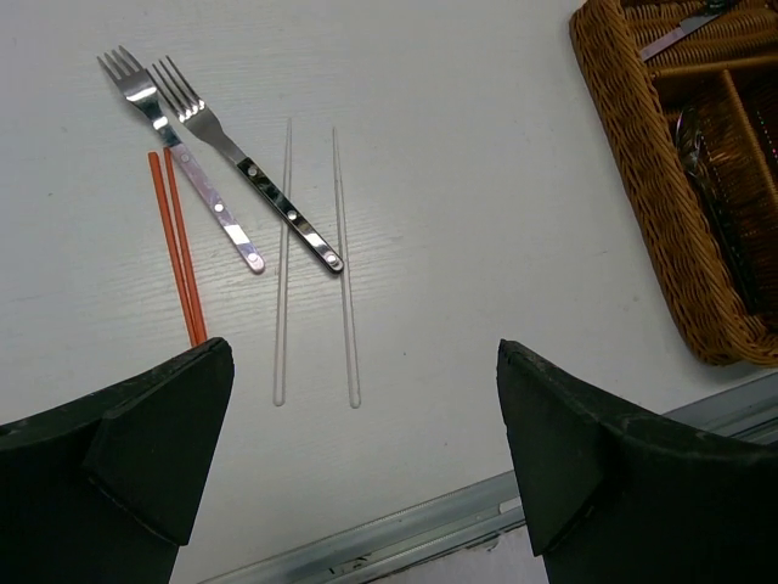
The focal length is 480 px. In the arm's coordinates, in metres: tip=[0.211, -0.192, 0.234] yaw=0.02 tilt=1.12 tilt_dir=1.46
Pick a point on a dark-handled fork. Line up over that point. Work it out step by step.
Dark-handled fork: at (179, 94)
Spot straight below the gripper: (297, 381)
Error right in the picture ≈ -0.104 m
Error up in the picture ≈ 0.224 m
Picture right, in the arm's axes = (cos(yaw), sin(yaw)) = (cos(0.02), sin(0.02)) = (1.000, 0.020)
Picture up, in the arm's axes = (-sin(yaw), cos(yaw)) = (-0.020, 1.000)
Move = error right · picture right + error up · picture up = -0.104 · (1.000, 0.020) + 0.224 · (-0.020, 1.000) = (-0.108, 0.222) m
Target = tip + move = (0.211, -0.192) + (-0.108, 0.222) = (0.103, 0.030) m
Distance to move = √((-0.108)² + 0.222²) = 0.247 m
Lined up before the move (within 0.02 m)? 0.247 ≥ 0.02, so no
